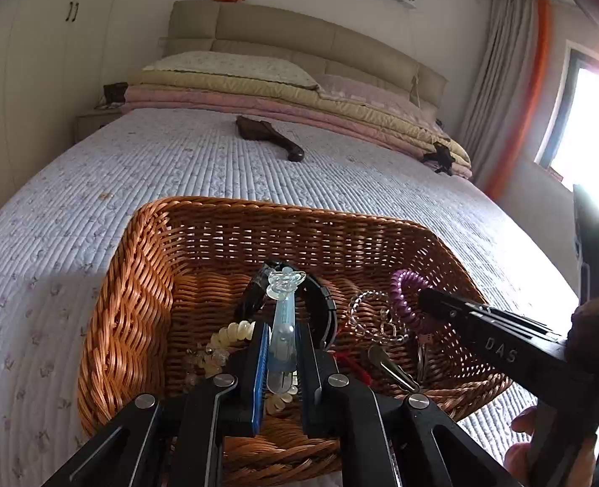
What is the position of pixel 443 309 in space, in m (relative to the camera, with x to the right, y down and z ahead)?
(0.101, 0.044, 0.157)

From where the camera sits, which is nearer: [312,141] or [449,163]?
[312,141]

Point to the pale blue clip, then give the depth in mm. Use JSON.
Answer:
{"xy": [283, 335], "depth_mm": 115}

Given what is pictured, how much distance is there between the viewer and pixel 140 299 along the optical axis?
128 mm

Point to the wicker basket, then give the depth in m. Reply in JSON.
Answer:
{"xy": [142, 310], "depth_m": 0.128}

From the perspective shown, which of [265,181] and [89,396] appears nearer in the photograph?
[89,396]

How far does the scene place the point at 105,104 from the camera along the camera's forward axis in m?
1.104

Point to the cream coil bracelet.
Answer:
[232, 333]

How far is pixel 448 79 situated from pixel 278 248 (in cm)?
224.1

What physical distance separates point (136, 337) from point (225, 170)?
33.4 cm

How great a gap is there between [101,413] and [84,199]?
12.00 inches

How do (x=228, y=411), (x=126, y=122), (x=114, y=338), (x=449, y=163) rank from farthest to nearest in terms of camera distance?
(x=449, y=163) > (x=126, y=122) > (x=114, y=338) > (x=228, y=411)

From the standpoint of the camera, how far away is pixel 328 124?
0.963m

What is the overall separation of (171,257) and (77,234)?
0.136 m

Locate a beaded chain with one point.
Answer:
(367, 310)

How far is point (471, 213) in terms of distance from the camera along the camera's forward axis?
0.686 meters

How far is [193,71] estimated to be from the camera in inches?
29.73

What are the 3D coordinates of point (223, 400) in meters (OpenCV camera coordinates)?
(-0.022, 0.047, 0.066)

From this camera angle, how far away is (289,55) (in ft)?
3.951

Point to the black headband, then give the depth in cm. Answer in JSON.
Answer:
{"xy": [323, 297], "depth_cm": 16.8}

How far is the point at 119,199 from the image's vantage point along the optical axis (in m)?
0.269

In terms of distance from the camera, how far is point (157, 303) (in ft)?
0.486

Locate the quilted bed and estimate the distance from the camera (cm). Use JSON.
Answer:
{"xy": [79, 192], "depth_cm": 25.8}
